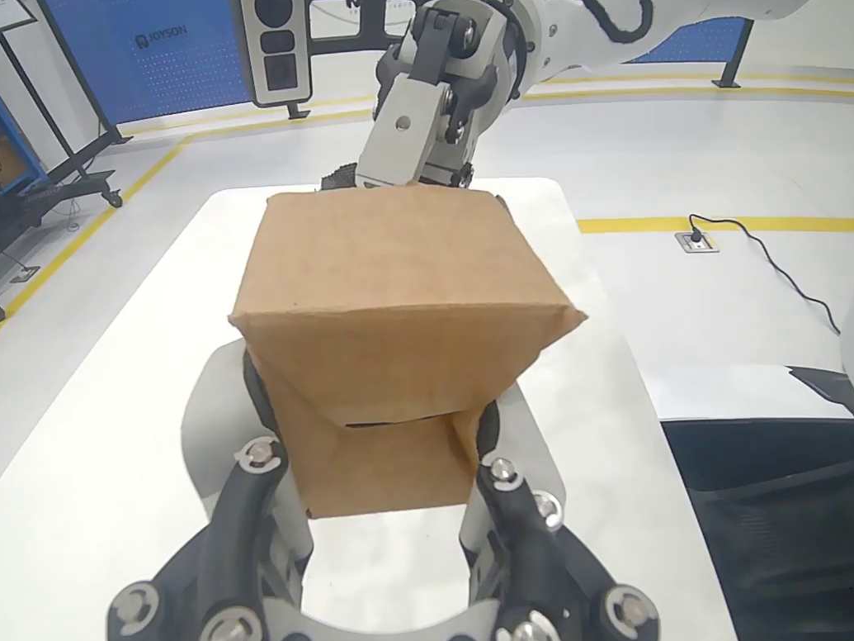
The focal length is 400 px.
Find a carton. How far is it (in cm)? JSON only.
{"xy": [390, 305], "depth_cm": 8.5}
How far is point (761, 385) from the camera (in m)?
0.618
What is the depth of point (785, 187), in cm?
156.4
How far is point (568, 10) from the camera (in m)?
0.218
